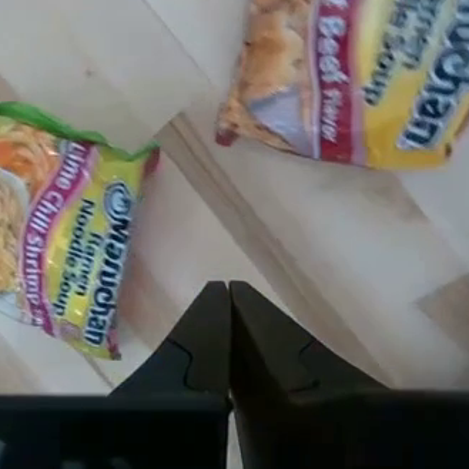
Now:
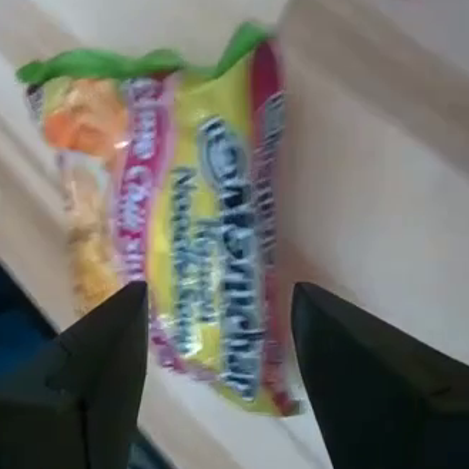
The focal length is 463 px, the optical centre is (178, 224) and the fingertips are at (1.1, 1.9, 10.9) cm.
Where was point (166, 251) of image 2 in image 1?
[63, 248]
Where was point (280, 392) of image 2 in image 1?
[113, 344]
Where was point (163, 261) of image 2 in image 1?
[60, 254]
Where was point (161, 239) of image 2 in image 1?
[61, 240]
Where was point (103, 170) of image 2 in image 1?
[24, 187]
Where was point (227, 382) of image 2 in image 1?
[85, 334]
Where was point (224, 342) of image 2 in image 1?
[91, 308]
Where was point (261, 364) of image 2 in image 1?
[108, 324]
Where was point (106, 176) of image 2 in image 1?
[25, 191]
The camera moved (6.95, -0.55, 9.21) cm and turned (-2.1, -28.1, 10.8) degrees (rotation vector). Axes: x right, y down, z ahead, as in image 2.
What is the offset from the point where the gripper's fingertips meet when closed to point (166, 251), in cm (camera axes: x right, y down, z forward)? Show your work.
Match in image 1: (63, 248)
Lens distortion: small
Without the rotation = (63, 248) rotated by (2.1, 28.1, -10.8) degrees = (298, 230)
Disparity in x = 298 − 166 = 132 px
Pixels from centre = 298 − 178 = 120 px
Depth = (focal length × move right − pixels from centre × move ahead) ÷ disparity = (463 × 6.95 − 120 × 9.21) ÷ 132 = (3217.85 − 1105.2) ÷ 132 = 2112.65 ÷ 132 = 16.0 cm
Right of the camera = (x − centre x) × depth ÷ focal length = (166 − 178) × 16.0 ÷ 463 = -0.4 cm
Down from the camera = (y − centre y) × depth ÷ focal length = (251 − 224) × 16.0 ÷ 463 = 0.9 cm
Offset = (right, down, depth) − fingertips = (-0.4, 0.9, 16.0) − (1.1, 1.9, 10.9) = (-1.5, -1.0, 5.1) cm
If I closed now, would that point be between the fingertips? no
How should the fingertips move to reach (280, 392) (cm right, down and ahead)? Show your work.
Match in image 1: (113, 344)
Lens distortion: small
Without the rotation = (113, 344) rotated by (2.1, 28.1, -10.8) degrees = (370, 321)
Disparity in x = 370 − 280 = 90 px
Pixels from centre = 370 − 178 = 192 px
Depth = (focal length × move right − pixels from centre × move ahead) ÷ disparity = (463 × 6.95 − 192 × 9.21) ÷ 90 = (3217.85 − 1768.32) ÷ 90 = 1449.53 ÷ 90 = 16.1 cm
Right of the camera = (x − centre x) × depth ÷ focal length = (280 − 178) × 16.1 ÷ 463 = 3.5 cm
Down from the camera = (y − centre y) × depth ÷ focal length = (392 − 224) × 16.1 ÷ 463 = 5.8 cm
Offset = (right, down, depth) − fingertips = (3.5, 5.8, 16.1) − (1.1, 1.9, 10.9) = (2.4, 3.9, 5.2) cm
If I closed now, would that point be between the fingertips? no
